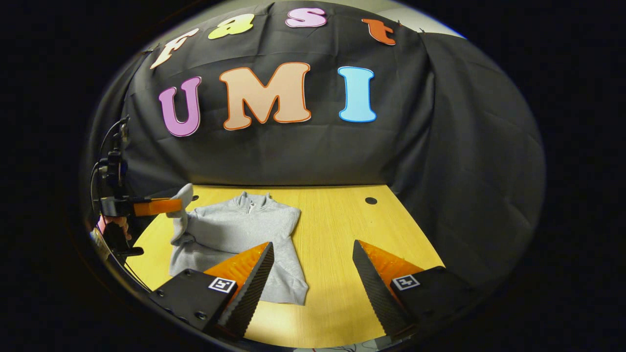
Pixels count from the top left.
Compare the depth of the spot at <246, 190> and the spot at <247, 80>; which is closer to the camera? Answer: spot at <247, 80>
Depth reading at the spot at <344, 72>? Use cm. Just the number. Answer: 51.5
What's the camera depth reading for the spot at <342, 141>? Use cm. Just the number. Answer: 65.3
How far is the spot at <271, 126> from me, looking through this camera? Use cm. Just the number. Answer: 58.0
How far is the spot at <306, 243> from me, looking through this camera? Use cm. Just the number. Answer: 41.9
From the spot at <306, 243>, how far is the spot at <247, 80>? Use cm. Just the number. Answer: 69.2
